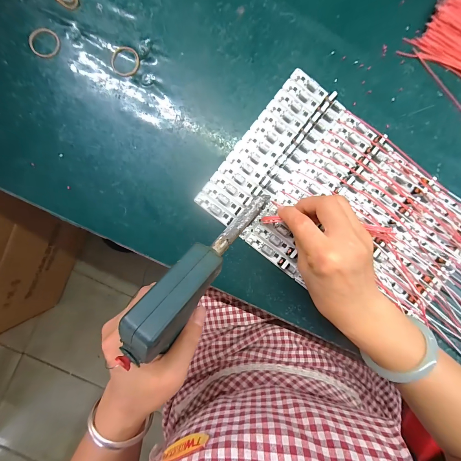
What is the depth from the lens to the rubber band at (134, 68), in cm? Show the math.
Edges: (125, 46), (125, 77)
Real size across the line of sight ≈ 3.5 cm
Size in pixels = 77 − 46 = 31 px
Focal length ≈ 240 px
Depth = focal length × real size / size in pixels = 240 × 3.5 / 31 = 27.1 cm
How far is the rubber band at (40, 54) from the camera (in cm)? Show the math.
Edges: (28, 43), (60, 43)
Real size across the line of sight ≈ 3.6 cm
Size in pixels = 60 − 28 = 32 px
Depth = focal length × real size / size in pixels = 240 × 3.6 / 32 = 27.0 cm
